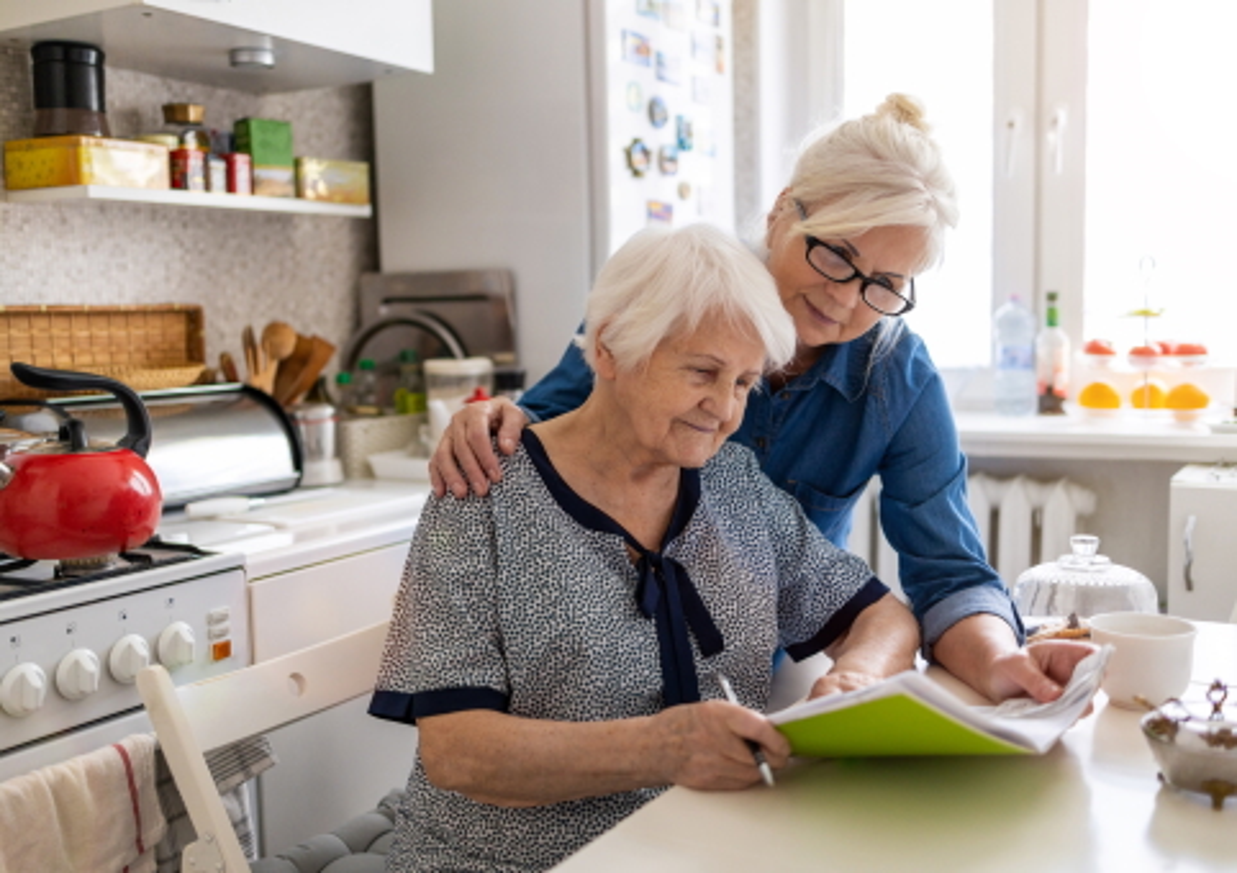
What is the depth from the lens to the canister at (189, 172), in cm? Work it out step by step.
Edges: (187, 148), (187, 190)
Real size across the line of sight ≈ 7.8 cm
Apparent size = 190 - 148 = 42 px
Focal length ≈ 1230 px
Depth = focal length * real size / apparent size = 1230 * 7.8 / 42 = 228.4 cm
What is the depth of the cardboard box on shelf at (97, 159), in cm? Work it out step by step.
Edges: (4, 163), (168, 162)
Real size across the line of sight ≈ 28.5 cm
Apparent size = sqrt((168 - 4)^2 + (163 - 162)^2) = 164 px
Depth = focal length * real size / apparent size = 1230 * 28.5 / 164 = 213.8 cm
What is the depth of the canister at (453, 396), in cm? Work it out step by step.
Edges: (432, 358), (432, 450)
Real size across the line of sight ≈ 20.1 cm
Apparent size = 450 - 358 = 92 px
Depth = focal length * real size / apparent size = 1230 * 20.1 / 92 = 268.7 cm
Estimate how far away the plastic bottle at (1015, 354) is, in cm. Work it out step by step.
Edges: (1012, 294), (1015, 414)
Real size across the line of sight ≈ 29.3 cm
Apparent size = sqrt((1015 - 1012)^2 + (414 - 294)^2) = 120 px
Depth = focal length * real size / apparent size = 1230 * 29.3 / 120 = 300.3 cm
